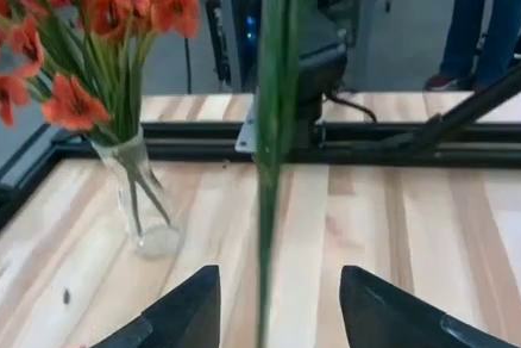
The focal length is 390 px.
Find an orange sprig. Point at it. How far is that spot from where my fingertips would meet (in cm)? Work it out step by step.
Where the fingertips would meet: pixel (280, 286), depth ≈ 11.0 cm
Orange sprig: pixel (73, 111), depth ≈ 21.9 cm
Forward = object depth - fingertip depth = 21.9 - 11.0 = 10.9 cm
Right of the fingertips ≈ -10.8 cm
Down from the fingertips ≈ -8.0 cm
Total distance = sqrt(forward^2 + right^2 + down^2) = sqrt(10.9^2 + (-10.8)^2 + (-8.0)^2) = 17.3 cm
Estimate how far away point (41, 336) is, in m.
0.38
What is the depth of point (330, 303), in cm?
36.2
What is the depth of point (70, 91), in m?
0.21
